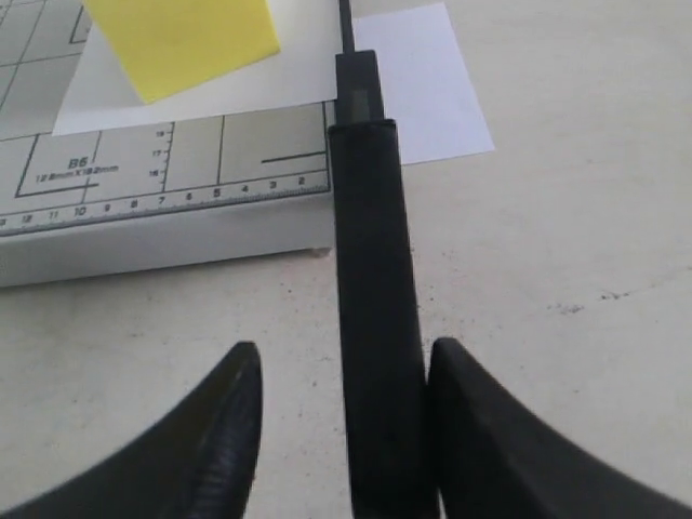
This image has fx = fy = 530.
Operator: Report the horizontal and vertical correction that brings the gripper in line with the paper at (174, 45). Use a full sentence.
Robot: Pointing the fingers straight at the paper at (174, 45) calls for a shift of 2.4 in to the left and 2.7 in up.
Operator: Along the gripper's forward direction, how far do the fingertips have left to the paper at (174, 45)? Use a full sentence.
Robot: The approach depth from the fingertips to the paper at (174, 45) is about 4.4 in.
